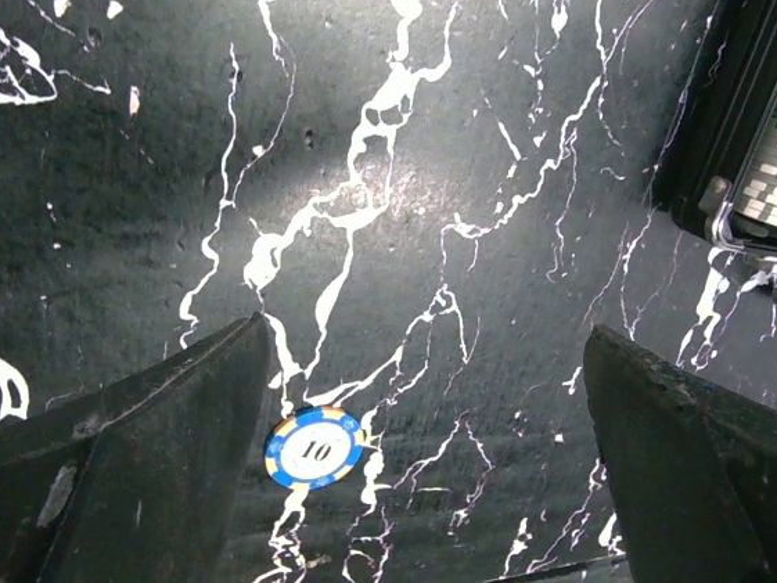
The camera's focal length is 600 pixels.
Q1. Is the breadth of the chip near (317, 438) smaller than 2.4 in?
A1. Yes.

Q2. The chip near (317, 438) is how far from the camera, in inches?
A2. 9.4 in.

